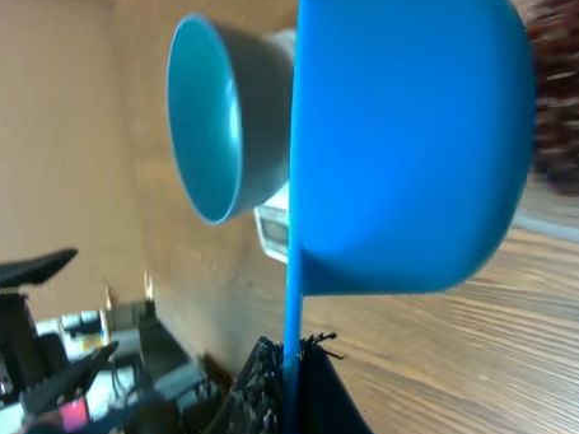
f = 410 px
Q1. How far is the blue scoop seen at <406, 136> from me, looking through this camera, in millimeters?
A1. 83mm.

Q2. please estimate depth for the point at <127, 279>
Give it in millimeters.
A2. 1133mm.

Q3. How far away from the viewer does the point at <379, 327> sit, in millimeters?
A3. 344mm.

